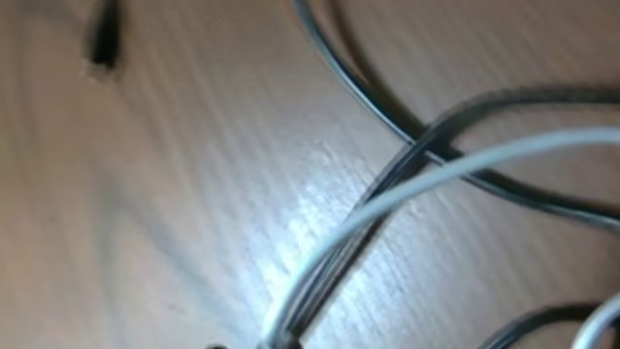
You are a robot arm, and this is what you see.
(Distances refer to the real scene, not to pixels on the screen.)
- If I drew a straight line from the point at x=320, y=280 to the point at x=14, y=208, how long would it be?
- I get 18.0 centimeters.
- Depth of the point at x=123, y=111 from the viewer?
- It's about 23.2 centimeters away.
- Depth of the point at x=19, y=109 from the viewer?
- 27.0 centimeters, roughly.
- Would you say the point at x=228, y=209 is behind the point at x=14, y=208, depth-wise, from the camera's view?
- no
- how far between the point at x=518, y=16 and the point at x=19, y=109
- Somewhere around 23.2 centimeters.
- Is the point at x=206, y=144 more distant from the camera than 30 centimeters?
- no
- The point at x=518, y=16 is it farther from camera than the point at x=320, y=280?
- no
